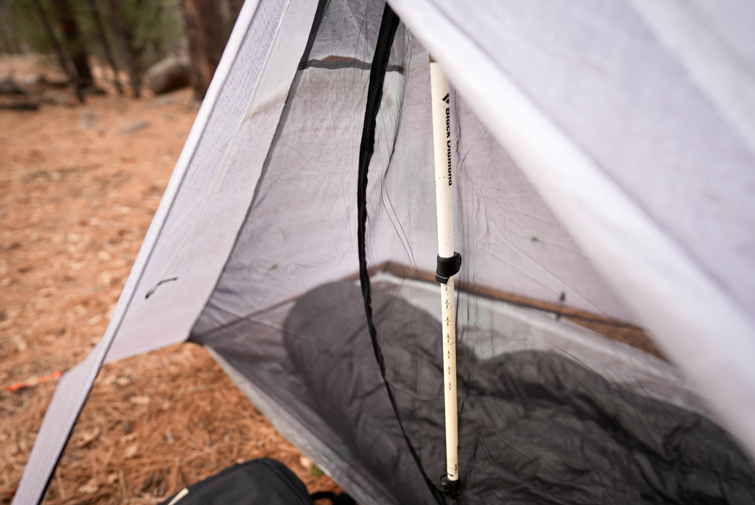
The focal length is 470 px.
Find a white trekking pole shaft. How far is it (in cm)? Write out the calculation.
Location: (445, 262)
Endpoints: (433, 60), (453, 495)
Size in pixels = √((453 − 433)² + (495 − 60)²) = 435 px
True size ≈ 58.0 cm
Distance = focal length × true size ÷ size in pixels = 470 × 58.0 ÷ 435 = 62.7 cm
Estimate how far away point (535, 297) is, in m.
0.726
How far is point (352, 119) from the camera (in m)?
0.780
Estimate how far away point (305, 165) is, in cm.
90.5
